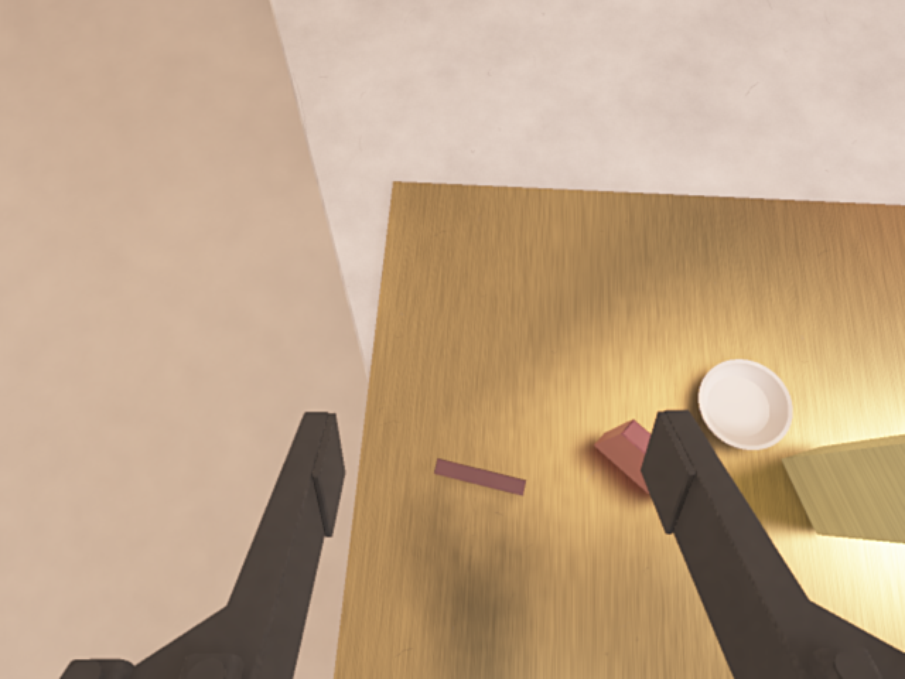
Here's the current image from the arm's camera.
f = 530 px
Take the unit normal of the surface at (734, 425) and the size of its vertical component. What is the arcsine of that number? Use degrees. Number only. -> 90
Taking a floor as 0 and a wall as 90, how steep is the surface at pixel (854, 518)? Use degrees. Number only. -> 90
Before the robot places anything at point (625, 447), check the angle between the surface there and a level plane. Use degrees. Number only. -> 89
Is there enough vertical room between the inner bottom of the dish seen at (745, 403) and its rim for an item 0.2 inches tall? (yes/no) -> yes
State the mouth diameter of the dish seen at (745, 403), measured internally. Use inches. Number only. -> 1.9
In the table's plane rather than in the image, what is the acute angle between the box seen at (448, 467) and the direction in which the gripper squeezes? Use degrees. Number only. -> 14
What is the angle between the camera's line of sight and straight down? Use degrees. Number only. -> 17
